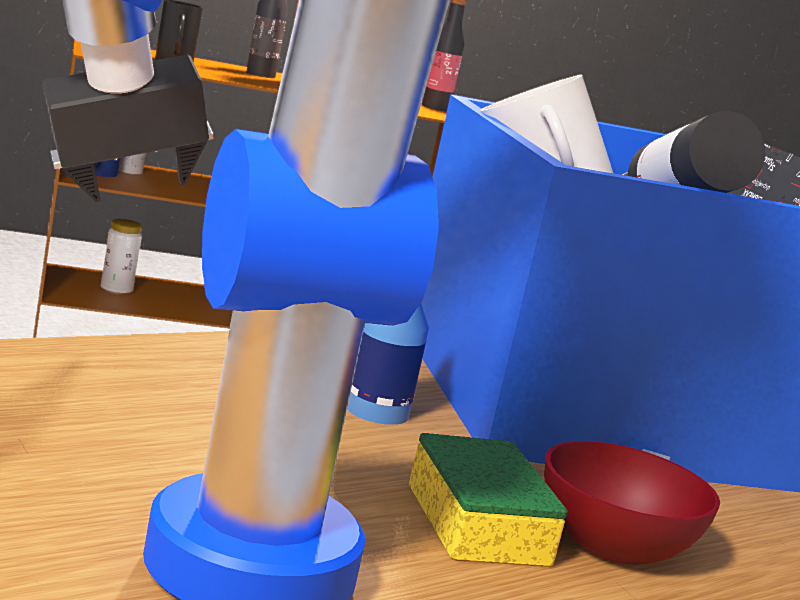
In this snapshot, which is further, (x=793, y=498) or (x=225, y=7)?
(x=225, y=7)

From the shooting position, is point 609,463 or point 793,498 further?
point 793,498

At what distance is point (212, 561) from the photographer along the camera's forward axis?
67.9cm

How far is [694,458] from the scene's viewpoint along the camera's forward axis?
1.018 meters

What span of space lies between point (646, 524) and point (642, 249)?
225 mm

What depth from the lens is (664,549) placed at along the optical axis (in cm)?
82.7

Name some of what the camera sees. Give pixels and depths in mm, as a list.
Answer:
- sponge (486, 501): 804 mm
- bowl (630, 490): 915 mm

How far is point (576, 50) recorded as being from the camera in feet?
13.179

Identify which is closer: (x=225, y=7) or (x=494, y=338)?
(x=494, y=338)

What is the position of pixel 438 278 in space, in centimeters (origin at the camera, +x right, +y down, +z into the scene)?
(3.3, -1.9, 115.8)

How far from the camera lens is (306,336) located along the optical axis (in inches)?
26.39

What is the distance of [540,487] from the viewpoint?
2.763 feet

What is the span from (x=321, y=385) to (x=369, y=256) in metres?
0.075

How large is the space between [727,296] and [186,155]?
471mm

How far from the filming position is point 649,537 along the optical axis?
817mm

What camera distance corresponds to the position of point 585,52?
4025mm

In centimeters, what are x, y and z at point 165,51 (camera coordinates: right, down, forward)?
(-44.6, -47.2, 254.3)

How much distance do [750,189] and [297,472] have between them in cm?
61.3
